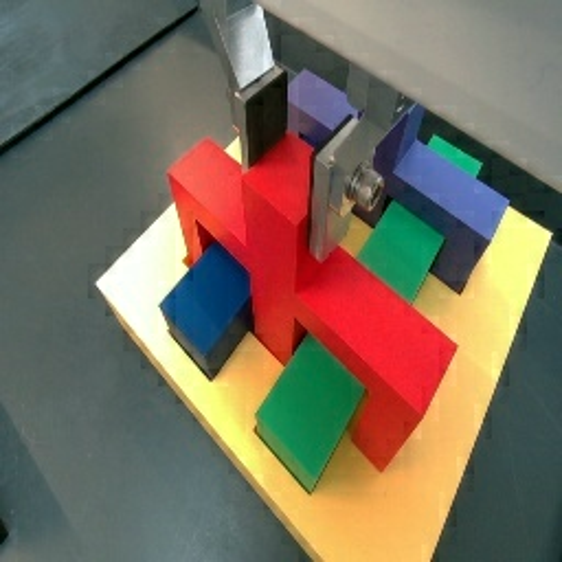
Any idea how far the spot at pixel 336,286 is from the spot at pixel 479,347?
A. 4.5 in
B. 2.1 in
A
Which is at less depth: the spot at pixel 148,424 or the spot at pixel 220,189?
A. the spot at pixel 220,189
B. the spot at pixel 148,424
A
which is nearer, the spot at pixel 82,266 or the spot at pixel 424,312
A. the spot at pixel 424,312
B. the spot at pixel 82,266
A
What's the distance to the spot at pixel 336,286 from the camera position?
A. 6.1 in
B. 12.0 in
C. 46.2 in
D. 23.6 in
A
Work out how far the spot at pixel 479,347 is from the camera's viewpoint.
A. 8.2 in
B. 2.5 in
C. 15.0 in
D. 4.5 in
A
